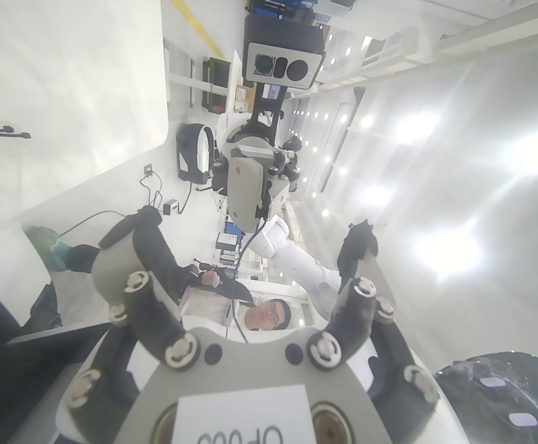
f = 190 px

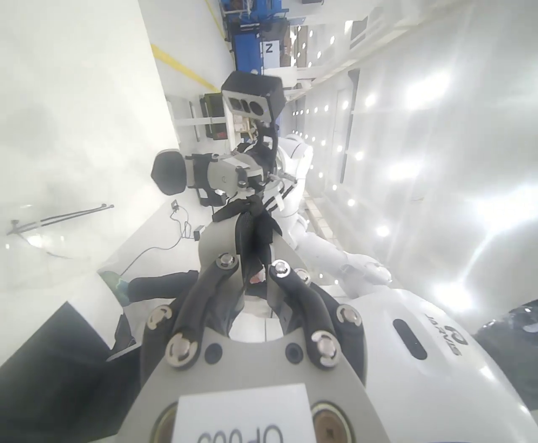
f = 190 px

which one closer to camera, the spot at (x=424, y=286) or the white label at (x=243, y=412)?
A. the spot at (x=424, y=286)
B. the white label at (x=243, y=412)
B
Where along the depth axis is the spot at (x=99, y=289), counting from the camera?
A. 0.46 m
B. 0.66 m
B
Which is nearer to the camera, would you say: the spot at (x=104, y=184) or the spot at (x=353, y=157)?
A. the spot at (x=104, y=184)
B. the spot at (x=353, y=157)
A
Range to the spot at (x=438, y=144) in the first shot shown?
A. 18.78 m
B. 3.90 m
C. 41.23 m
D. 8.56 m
B
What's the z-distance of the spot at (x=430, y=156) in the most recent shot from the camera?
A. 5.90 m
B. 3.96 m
B
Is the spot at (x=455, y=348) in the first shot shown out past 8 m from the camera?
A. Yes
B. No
B
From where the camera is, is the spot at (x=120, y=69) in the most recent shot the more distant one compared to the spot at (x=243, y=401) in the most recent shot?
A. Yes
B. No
A
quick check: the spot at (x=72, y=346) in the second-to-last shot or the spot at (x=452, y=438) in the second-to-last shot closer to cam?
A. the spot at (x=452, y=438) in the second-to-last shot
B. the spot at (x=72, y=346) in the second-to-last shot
A
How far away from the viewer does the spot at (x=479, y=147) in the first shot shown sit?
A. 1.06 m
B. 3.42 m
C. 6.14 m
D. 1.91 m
B
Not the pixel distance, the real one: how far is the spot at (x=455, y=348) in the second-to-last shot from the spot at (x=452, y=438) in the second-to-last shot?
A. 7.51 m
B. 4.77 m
B
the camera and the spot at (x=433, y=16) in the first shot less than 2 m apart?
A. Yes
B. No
B
